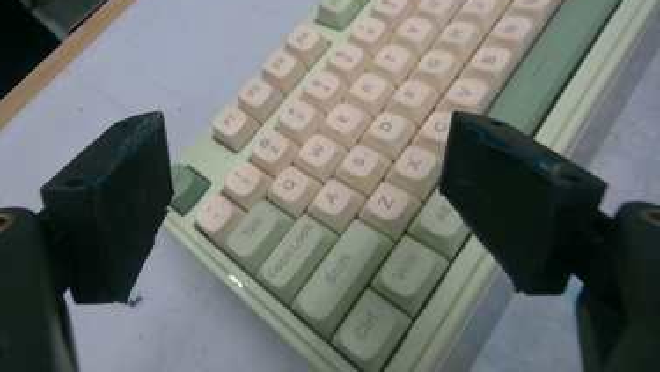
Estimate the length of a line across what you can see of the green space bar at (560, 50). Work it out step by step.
Physical size ≈ 1.7 cm
Edge pixels: (539, 37), (577, 62)
Apparent size = √((577 − 539)² + (62 − 37)²) = 45 px
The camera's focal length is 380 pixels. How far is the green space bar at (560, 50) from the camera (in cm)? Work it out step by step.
Depth = focal length × physical size / apparent size = 380 × 1.7 / 45 = 14.4 cm
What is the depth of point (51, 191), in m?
0.07
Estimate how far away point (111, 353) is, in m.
0.18
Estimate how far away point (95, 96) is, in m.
0.31
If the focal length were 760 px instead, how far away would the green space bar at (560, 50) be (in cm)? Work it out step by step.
Depth = focal length × physical size / apparent size = 760 × 1.7 / 45 = 28.7 cm
